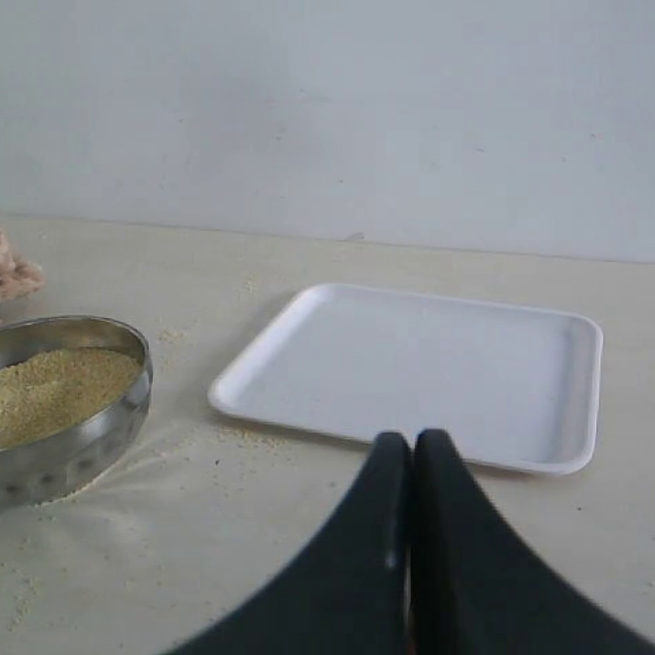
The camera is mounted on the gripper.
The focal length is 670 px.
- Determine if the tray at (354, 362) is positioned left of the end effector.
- yes
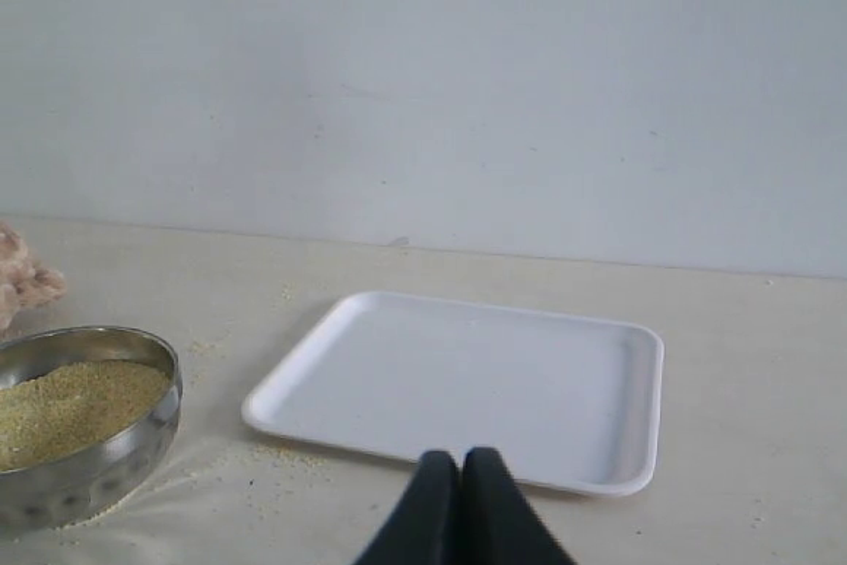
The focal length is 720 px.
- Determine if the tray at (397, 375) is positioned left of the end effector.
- yes
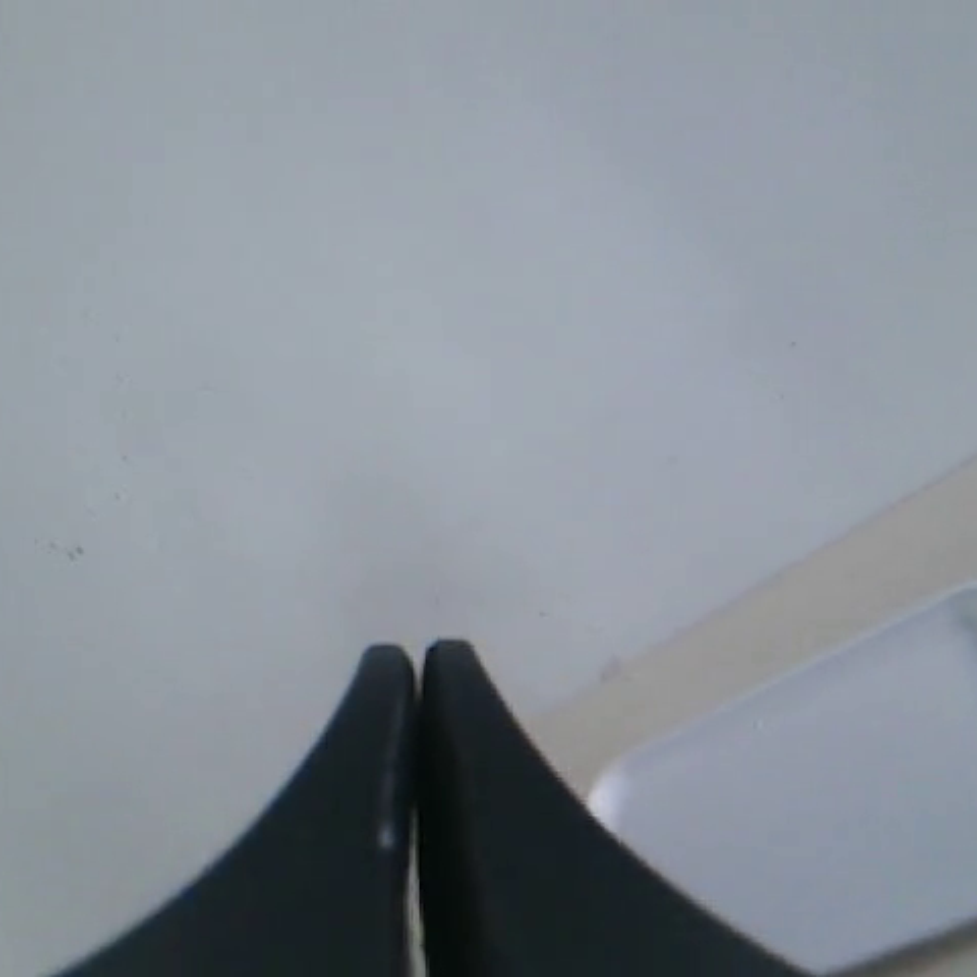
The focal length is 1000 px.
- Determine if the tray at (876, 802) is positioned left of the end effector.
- no
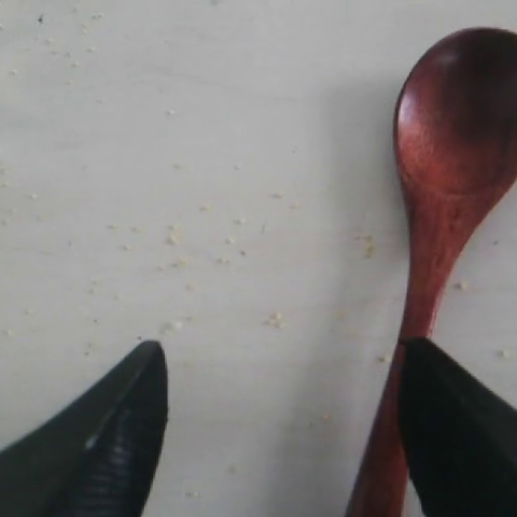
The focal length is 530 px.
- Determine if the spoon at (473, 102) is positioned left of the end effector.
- no
